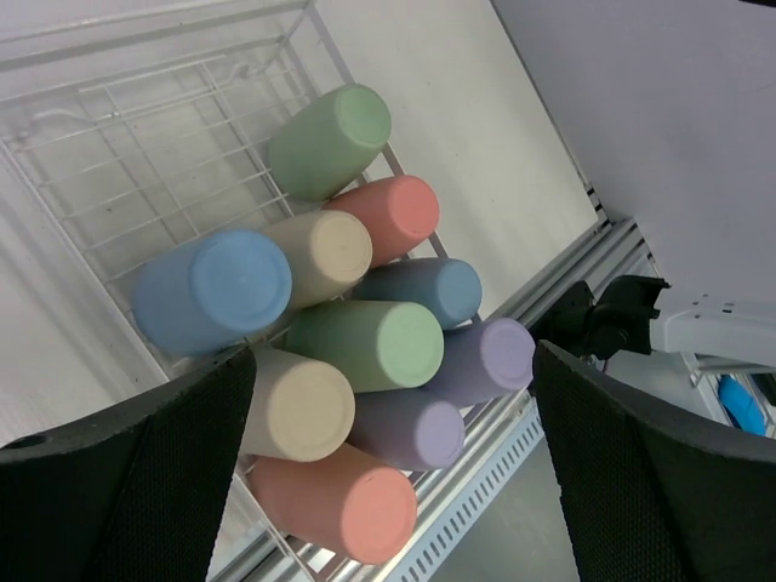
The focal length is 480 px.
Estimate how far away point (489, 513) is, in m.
0.54
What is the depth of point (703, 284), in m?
0.79
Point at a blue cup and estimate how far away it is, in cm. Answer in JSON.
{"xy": [211, 291], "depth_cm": 26.0}
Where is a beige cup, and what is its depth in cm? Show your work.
Position in the image: (324, 245)
Endpoints: (308, 213), (338, 295)
Size in the image = sqrt((338 - 308)^2 + (295 - 213)^2) = 87 px
Actual size: about 6.3 cm
Distance from the camera = focal length * actual size / size in the image = 480 * 6.3 / 87 = 34.8 cm
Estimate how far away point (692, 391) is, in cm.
82.8
